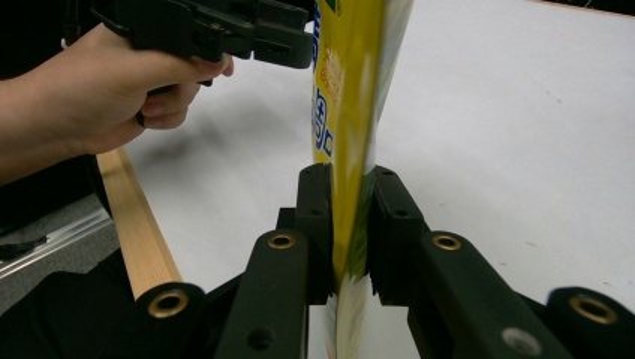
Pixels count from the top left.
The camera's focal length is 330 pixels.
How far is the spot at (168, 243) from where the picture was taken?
approx. 22.6 centimeters
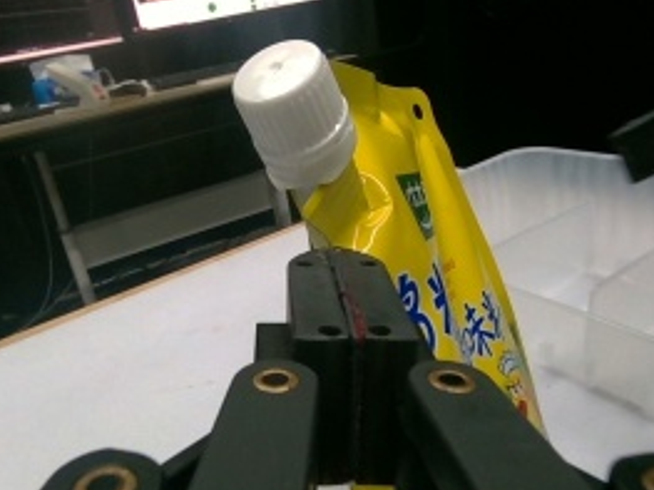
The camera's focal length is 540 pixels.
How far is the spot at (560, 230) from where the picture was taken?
approx. 40.6 centimeters
